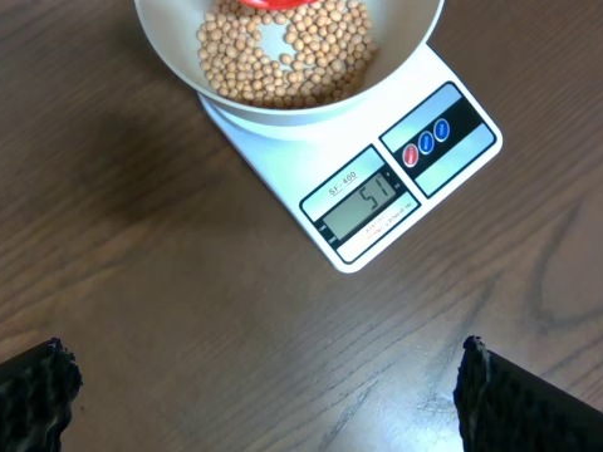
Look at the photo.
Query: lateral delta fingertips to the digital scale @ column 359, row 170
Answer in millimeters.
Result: Right: 63 mm.
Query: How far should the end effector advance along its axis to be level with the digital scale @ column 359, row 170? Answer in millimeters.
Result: 203 mm.
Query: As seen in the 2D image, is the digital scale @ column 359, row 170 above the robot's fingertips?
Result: Yes.
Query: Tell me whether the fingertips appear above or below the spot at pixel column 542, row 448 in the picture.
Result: Above.
